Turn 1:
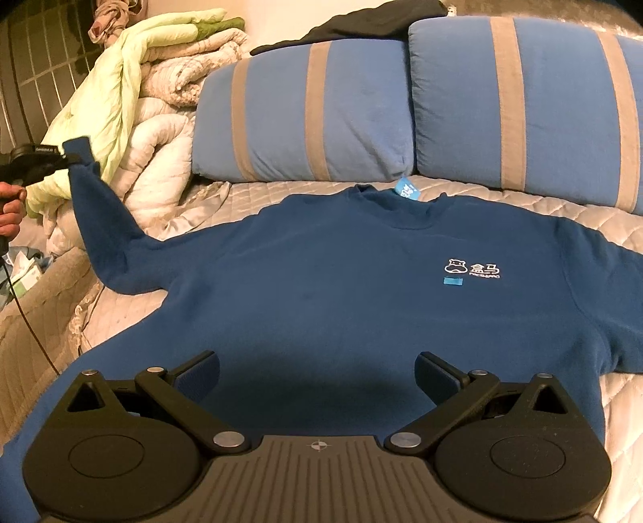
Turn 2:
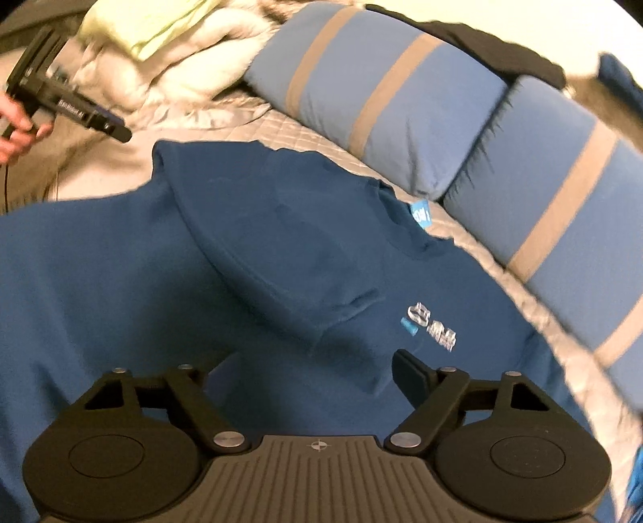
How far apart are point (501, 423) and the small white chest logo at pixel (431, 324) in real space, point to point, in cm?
24.8 centimetres
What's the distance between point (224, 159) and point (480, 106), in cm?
43.5 centimetres
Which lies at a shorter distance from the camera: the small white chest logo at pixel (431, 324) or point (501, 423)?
Point (501, 423)
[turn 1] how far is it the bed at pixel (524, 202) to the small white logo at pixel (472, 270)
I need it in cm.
20.9 centimetres
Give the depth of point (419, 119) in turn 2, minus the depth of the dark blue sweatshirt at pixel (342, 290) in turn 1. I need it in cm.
14.7 centimetres
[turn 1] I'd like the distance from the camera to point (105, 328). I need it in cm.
38.7 centimetres
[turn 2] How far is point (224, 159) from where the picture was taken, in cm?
39.4 centimetres
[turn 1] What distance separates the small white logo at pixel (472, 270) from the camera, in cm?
29.2 centimetres
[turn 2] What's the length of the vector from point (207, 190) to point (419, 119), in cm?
37.0 centimetres
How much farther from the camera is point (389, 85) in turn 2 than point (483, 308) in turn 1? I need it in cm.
22.3 centimetres
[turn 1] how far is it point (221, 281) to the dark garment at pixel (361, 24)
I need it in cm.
56.5 centimetres
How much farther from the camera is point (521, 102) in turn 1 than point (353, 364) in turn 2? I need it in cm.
9.4 centimetres
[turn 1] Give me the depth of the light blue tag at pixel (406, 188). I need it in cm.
41.4 centimetres
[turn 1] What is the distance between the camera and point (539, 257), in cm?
27.6 centimetres
